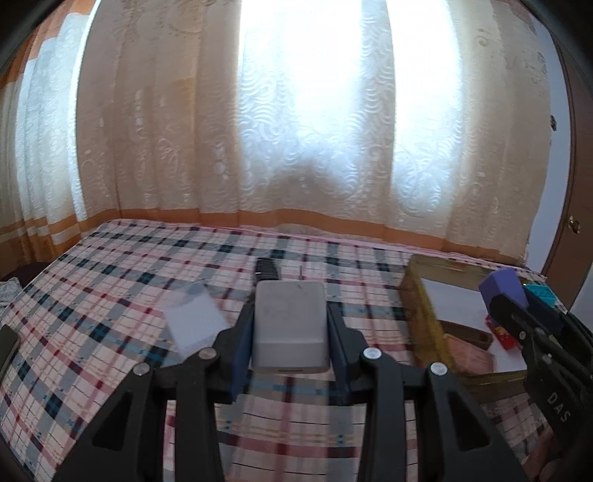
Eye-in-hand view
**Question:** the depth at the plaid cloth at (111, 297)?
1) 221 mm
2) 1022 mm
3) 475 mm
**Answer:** 1

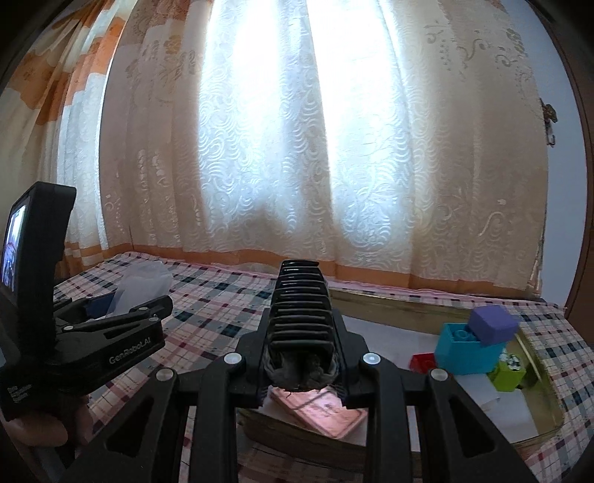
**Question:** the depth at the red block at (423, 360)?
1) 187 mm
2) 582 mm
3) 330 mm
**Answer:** 1

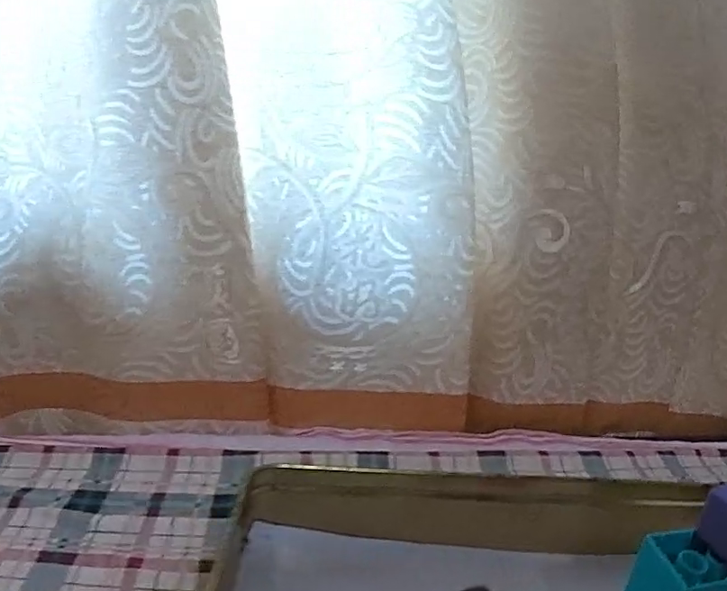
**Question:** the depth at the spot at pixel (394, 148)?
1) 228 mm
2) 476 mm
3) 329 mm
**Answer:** 3

